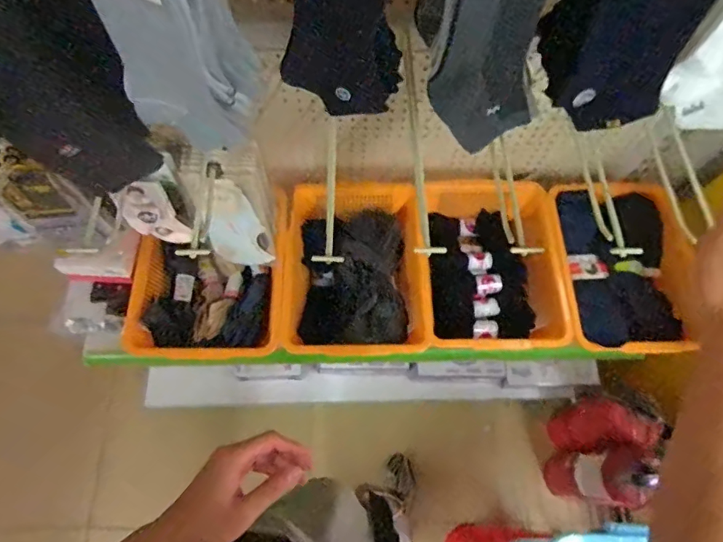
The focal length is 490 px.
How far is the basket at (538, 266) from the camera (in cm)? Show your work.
Edge pixels: (489, 179), (489, 350)
Physical span: about 36.5 cm
Span in pixels = 350 - 179 = 171 px
Distance = focal length * physical span / span in pixels = 490 * 36.5 / 171 = 104.6 cm
